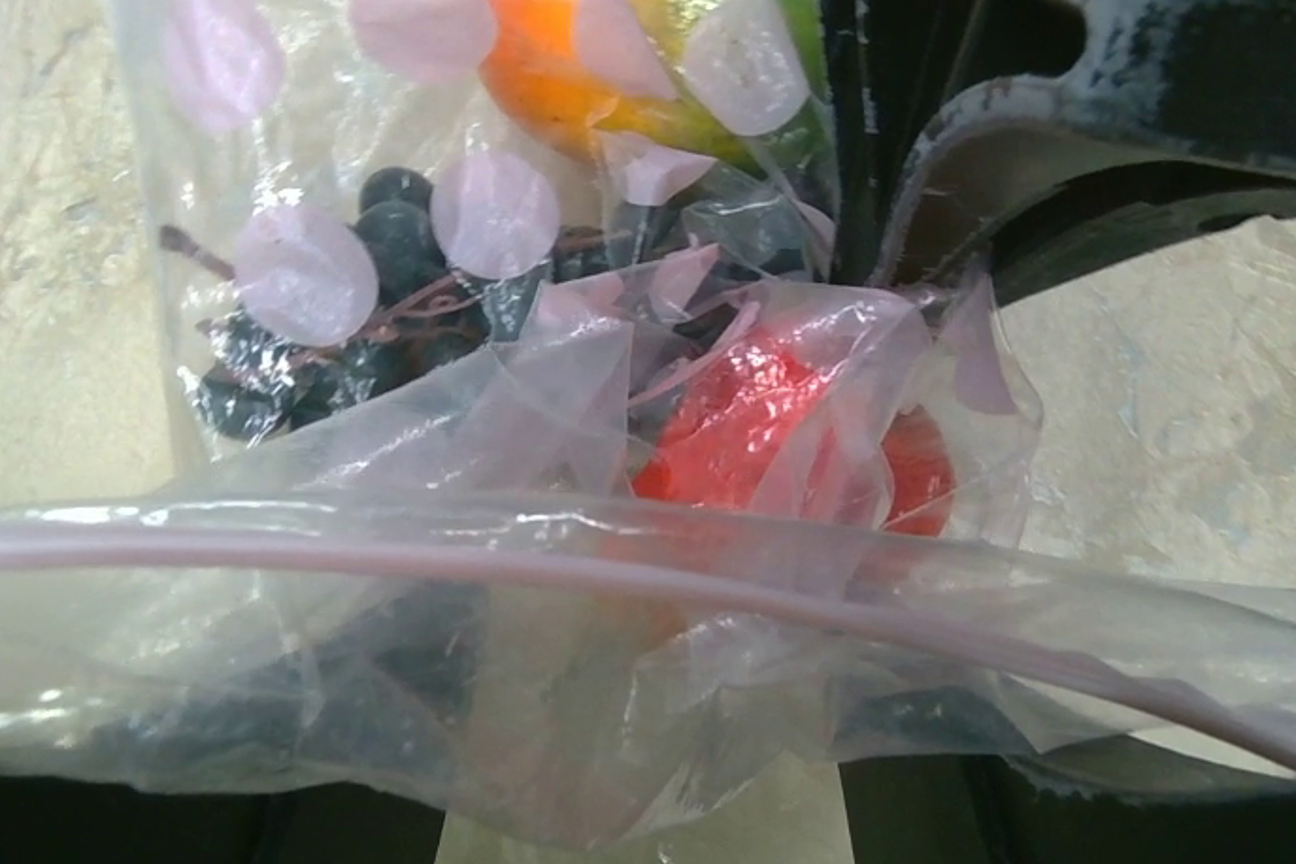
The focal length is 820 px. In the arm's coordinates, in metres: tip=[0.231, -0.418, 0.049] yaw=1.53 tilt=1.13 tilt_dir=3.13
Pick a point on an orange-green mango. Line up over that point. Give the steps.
Orange-green mango: at (623, 78)
Spot straight below the gripper: (653, 606)
Error right in the picture ≈ -0.004 m
Error up in the picture ≈ 0.098 m
Picture right, in the arm's axes = (cos(yaw), sin(yaw)) = (cos(1.53), sin(1.53)) = (0.041, 0.999)
Picture up, in the arm's axes = (-sin(yaw), cos(yaw)) = (-0.999, 0.041)
Move = error right × picture right + error up × picture up = -0.004 × (0.041, 0.999) + 0.098 × (-0.999, 0.041) = (-0.098, 0.000) m
New position = tip + move = (0.231, -0.418) + (-0.098, 0.000) = (0.133, -0.418) m
Length of the move = √((-0.098)² + 0.000²) = 0.098 m
Lined up before the move (within 0.02 m)? 0.098 ≥ 0.02, so no
